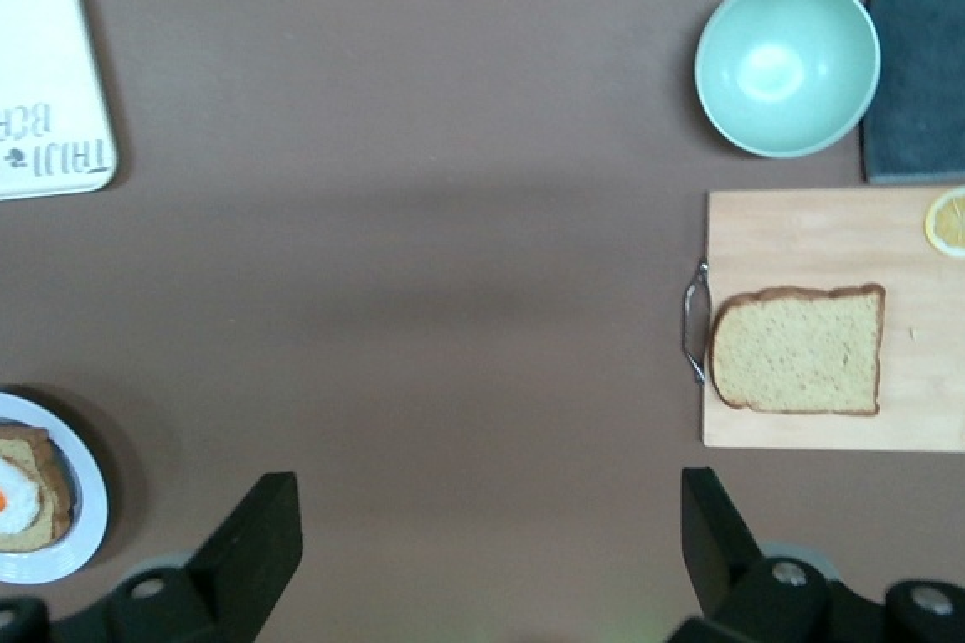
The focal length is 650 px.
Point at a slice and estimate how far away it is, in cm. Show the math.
Position in the image: (793, 350)
Endpoints: (712, 345), (878, 349)
Size in the image = √((878 − 712)² + (349 − 345)²) = 166 px
Real size ≈ 13.8 cm
Depth = focal length × real size / size in the image = 650 × 13.8 / 166 = 54.0 cm
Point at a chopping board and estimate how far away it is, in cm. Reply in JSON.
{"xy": [823, 236], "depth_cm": 54.6}
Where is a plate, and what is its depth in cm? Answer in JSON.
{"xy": [52, 563], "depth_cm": 67.9}
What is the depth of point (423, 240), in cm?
59.0
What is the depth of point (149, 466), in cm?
67.5
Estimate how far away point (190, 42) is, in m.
0.573
